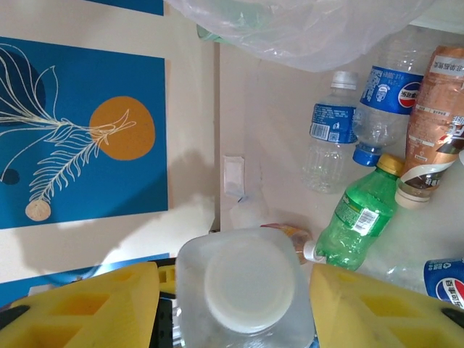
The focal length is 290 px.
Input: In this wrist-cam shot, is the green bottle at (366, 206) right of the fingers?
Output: Yes.
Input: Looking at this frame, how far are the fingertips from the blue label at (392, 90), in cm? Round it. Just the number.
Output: 29
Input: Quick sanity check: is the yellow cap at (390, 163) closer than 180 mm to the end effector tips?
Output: No.
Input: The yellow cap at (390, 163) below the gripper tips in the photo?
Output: No.
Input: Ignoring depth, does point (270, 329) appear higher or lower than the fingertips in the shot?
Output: Lower.
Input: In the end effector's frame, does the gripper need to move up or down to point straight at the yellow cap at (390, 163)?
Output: down
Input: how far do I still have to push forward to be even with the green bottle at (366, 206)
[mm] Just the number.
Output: 211
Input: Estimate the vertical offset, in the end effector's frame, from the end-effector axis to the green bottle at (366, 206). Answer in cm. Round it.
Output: down 11
